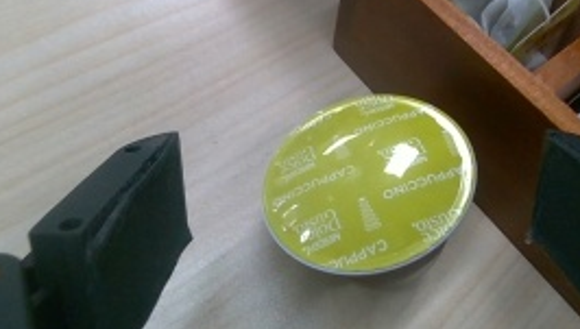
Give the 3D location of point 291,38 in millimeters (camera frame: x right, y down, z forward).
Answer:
(1, -48, 177)

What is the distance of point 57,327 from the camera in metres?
0.07

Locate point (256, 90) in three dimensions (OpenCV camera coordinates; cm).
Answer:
(-1.2, -2.6, 16.7)

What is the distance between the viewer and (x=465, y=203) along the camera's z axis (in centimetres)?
10.6

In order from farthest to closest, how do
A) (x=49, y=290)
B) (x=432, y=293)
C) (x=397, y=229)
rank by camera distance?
(x=432, y=293)
(x=397, y=229)
(x=49, y=290)

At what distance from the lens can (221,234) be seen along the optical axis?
0.474ft

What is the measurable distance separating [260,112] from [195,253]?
0.05m

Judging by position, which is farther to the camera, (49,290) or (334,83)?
(334,83)

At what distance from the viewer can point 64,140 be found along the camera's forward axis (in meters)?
0.15

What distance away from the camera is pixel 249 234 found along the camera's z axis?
145mm

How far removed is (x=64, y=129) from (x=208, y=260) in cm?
6.5

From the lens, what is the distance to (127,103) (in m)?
0.16

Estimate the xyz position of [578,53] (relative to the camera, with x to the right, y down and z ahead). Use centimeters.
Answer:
(7.3, -2.8, 11.3)

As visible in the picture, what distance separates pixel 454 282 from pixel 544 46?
8.5 centimetres

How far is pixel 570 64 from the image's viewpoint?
11.2cm

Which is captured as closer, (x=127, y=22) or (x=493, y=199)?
(x=493, y=199)

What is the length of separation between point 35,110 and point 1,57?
27 millimetres

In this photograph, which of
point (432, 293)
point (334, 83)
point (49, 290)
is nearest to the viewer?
point (49, 290)

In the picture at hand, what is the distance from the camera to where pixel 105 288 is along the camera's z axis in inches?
2.76

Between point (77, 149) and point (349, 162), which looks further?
point (77, 149)

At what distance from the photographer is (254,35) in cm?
17.7

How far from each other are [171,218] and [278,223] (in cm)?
3.0

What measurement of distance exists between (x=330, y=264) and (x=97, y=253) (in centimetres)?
5.2
